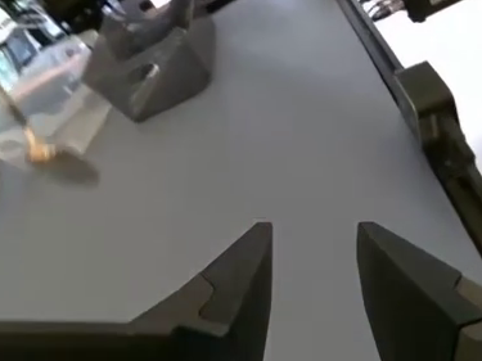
- If the end effector travels 810mm straight along where it's pointed, does it stop short of the dark grey bin at pixel <156, 57>? Write 1 for yes and 0 for no.
- 0
- Must the jaws be moved left so they line up with the dark grey bin at pixel <156, 57>? Write 1 for yes and 0 for no.
- 1
